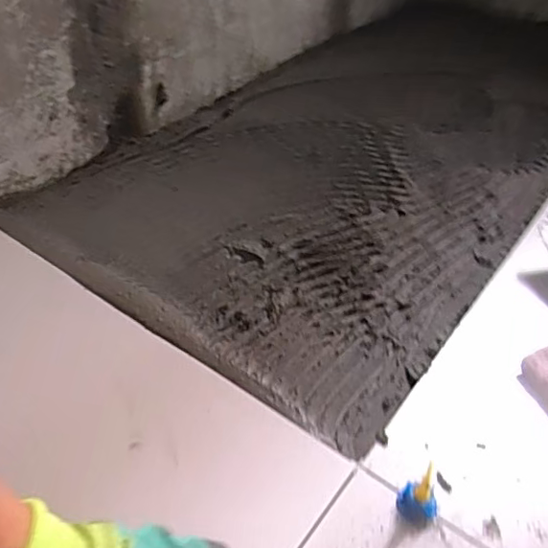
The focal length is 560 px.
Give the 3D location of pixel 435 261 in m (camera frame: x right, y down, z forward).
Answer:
(0.211, -0.017, 0.728)

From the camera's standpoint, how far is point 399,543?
1.486ft

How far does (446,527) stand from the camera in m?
0.46

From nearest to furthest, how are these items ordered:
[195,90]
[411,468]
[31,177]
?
1. [411,468]
2. [31,177]
3. [195,90]

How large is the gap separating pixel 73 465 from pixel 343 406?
0.857 feet

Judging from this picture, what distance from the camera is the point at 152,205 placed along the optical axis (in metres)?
0.83

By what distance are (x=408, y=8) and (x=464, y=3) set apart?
0.433ft

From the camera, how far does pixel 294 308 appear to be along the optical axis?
2.187 ft

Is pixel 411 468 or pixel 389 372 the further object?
pixel 389 372

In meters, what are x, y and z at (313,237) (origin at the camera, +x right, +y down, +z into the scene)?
(0.055, -0.051, 0.770)

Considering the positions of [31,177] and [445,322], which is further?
[31,177]

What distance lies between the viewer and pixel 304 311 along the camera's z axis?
26.15 inches

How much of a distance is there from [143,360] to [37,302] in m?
0.16

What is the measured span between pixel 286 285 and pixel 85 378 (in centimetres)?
26.0

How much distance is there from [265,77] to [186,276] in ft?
1.91

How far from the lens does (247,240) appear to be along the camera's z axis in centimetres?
75.5

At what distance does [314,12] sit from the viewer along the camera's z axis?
113.4 centimetres

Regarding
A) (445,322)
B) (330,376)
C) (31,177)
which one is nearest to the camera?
(330,376)

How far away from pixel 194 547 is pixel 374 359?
0.28 m

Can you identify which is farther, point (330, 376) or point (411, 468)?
point (330, 376)

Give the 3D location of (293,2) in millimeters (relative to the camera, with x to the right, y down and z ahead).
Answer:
(38, -531, 1088)

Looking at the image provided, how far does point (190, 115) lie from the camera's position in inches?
40.10

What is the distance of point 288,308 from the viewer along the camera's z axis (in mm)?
664
